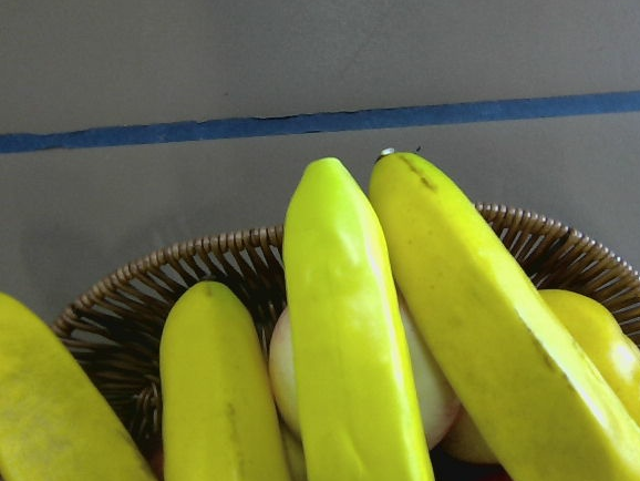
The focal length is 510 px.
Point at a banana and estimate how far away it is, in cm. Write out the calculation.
Position in the image: (551, 420)
Endpoints: (461, 399), (561, 324)
Size in pixels = √((561 − 461)² + (399 − 324)²) = 125 px
Actual size ≈ 4.0 cm
Depth = focal length × actual size / size in pixels = 510 × 4.0 / 125 = 16.3 cm
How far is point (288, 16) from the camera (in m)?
0.258
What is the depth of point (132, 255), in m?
0.261
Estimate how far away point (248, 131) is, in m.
0.259
